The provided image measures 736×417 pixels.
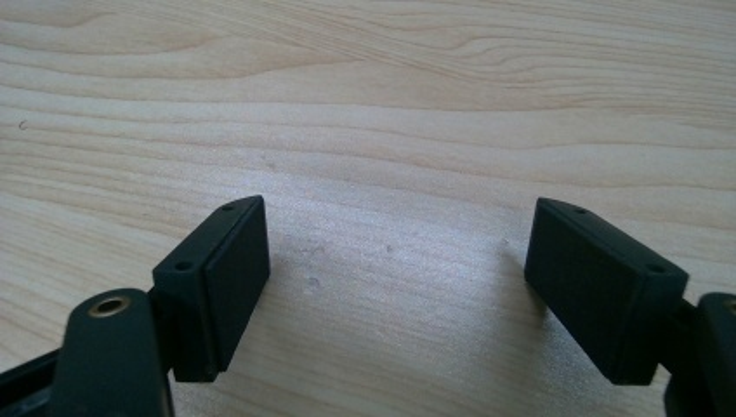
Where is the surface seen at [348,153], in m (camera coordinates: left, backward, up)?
(0.006, -0.125, 0.018)

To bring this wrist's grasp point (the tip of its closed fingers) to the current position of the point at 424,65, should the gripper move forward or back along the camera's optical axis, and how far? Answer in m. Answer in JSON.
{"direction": "forward", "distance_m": 0.032}

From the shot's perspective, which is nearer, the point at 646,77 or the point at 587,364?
the point at 587,364

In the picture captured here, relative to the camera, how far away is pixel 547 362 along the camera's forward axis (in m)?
0.096

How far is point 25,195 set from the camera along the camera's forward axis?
115 mm

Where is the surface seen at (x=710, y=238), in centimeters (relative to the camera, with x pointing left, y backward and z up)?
(-10.5, -11.4, -0.9)

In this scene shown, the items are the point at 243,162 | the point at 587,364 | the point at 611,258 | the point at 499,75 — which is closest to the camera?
the point at 611,258

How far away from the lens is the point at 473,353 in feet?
0.319

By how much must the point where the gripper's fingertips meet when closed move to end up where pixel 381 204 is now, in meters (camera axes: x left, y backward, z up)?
(0.005, -0.004, 0.008)

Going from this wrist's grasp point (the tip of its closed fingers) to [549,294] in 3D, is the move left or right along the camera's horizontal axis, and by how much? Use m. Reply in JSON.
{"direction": "right", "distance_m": 0.034}

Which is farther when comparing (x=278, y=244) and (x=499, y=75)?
(x=499, y=75)

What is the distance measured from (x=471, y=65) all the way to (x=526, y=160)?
46 mm

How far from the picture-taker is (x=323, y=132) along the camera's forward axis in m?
0.128

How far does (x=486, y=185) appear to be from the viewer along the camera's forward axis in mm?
121

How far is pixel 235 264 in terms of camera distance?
7.2cm

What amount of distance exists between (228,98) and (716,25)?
202mm

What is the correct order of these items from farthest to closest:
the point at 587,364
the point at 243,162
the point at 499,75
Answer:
the point at 499,75
the point at 243,162
the point at 587,364

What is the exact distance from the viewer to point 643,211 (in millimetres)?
118

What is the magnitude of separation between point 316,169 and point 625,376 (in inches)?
3.68

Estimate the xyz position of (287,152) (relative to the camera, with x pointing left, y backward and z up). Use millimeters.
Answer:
(26, -125, 18)

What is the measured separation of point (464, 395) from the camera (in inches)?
3.63

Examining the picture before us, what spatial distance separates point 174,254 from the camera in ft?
0.214

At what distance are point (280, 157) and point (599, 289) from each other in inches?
3.74

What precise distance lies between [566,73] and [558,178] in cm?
4.9

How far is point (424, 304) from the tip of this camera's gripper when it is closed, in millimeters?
23

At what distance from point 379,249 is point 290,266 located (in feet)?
0.084

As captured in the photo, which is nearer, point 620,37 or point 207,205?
point 207,205
